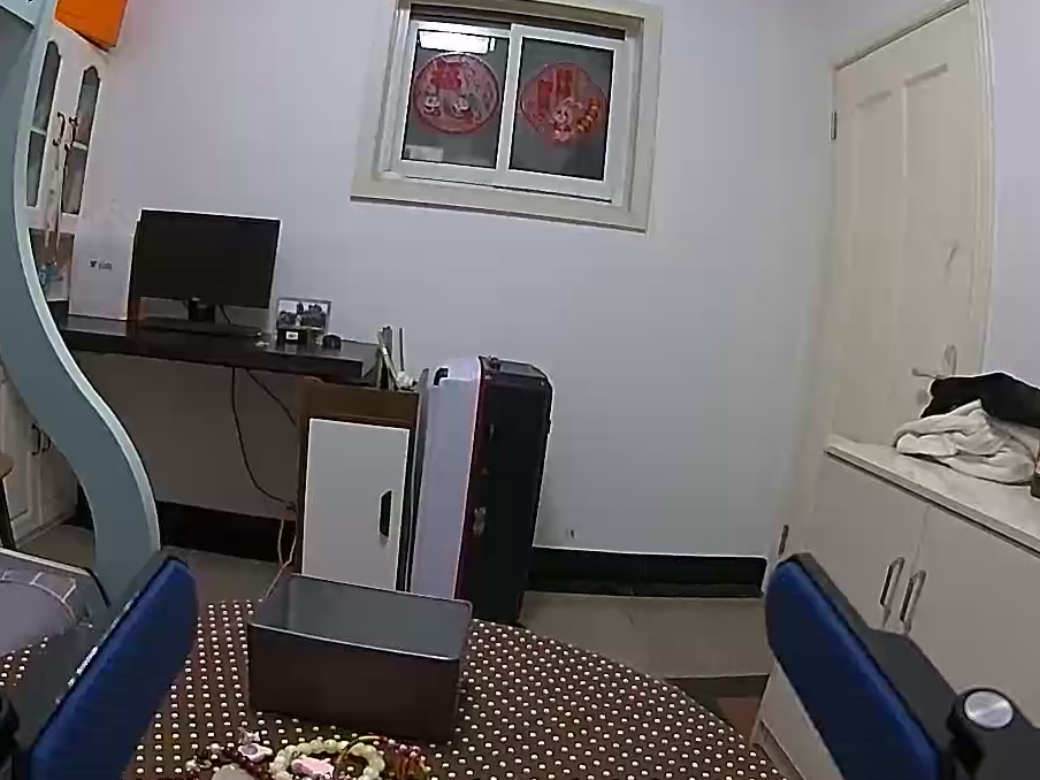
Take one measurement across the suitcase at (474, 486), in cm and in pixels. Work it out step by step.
Real size ≈ 34.7 cm
Endpoints: (411, 481), (539, 493)
Size in pixels = √((539 − 411)² + (493 − 481)²) = 129 px
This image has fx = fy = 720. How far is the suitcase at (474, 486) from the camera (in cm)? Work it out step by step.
Depth = focal length × real size ÷ size in pixels = 720 × 34.7 ÷ 129 = 193.7 cm
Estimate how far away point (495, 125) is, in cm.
244.8
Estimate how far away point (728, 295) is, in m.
2.423
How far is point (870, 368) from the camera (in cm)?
196.9
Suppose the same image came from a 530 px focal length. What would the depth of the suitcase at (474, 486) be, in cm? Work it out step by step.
Depth = focal length × real size ÷ size in pixels = 530 × 34.7 ÷ 129 = 142.6 cm
